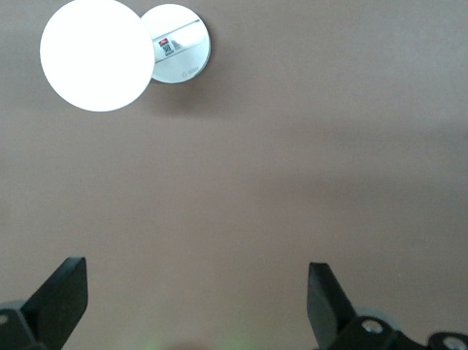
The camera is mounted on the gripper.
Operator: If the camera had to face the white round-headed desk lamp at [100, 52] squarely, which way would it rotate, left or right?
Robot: left
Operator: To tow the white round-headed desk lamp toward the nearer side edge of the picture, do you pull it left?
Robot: yes
